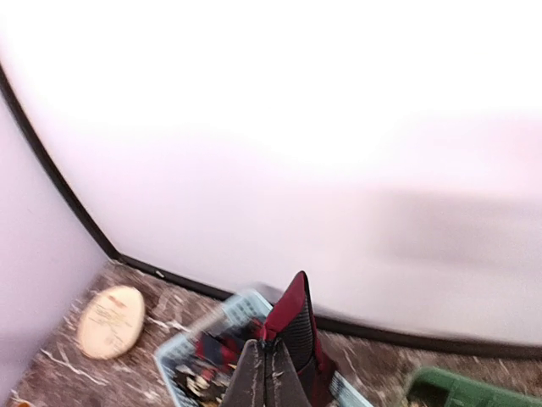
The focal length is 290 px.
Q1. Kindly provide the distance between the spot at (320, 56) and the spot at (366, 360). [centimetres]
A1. 43.3 cm

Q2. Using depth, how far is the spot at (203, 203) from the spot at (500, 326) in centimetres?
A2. 50.9 cm

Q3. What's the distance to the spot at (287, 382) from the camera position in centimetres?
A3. 6.6 cm

